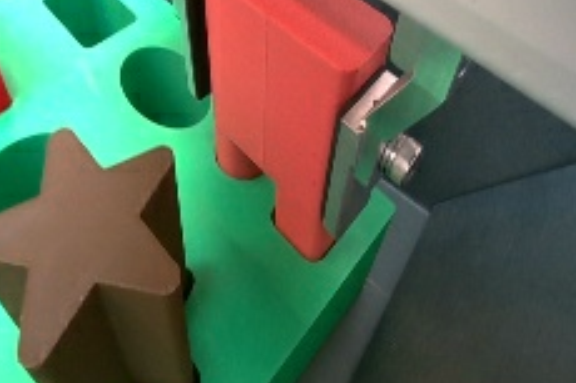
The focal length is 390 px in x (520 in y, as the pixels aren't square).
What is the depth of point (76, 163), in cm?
11.3
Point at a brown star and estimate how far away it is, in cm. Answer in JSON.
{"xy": [91, 274], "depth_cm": 9.5}
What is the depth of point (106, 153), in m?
0.175
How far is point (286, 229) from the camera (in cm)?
15.5
